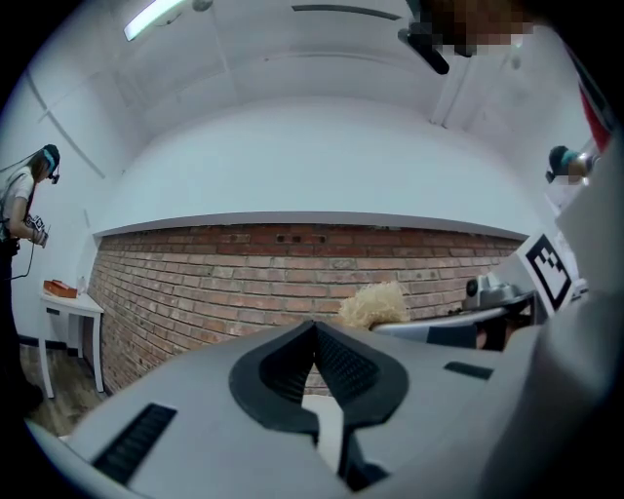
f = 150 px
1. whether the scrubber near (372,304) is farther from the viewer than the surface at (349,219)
Nope
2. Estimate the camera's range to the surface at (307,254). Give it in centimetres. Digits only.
64.3
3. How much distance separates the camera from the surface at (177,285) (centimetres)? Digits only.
59.7
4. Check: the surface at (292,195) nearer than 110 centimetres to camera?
Yep
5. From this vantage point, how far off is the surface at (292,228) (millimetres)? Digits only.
695
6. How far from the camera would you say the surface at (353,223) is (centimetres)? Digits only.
63.6
